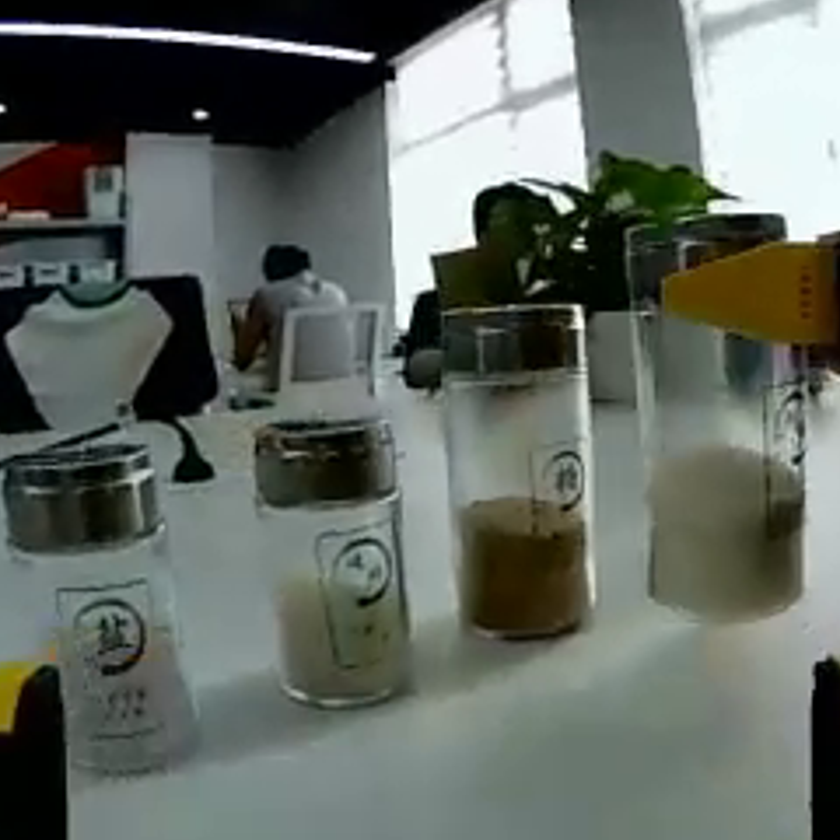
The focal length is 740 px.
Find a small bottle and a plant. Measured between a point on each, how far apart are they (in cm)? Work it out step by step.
Small bottle: pixel (330, 509), depth ≈ 20.8 cm
Plant: pixel (554, 232), depth ≈ 104.6 cm
Difference in the image plane ≈ 28.8 cm
Depth difference = 104.6 − 20.8 = 83.8 cm
Distance = √(difference in the image plane² + depth difference²) = √(28.8² + 83.8²) = 88.6 cm
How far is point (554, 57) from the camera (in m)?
3.34
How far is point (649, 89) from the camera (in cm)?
283.0
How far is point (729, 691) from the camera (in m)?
0.20
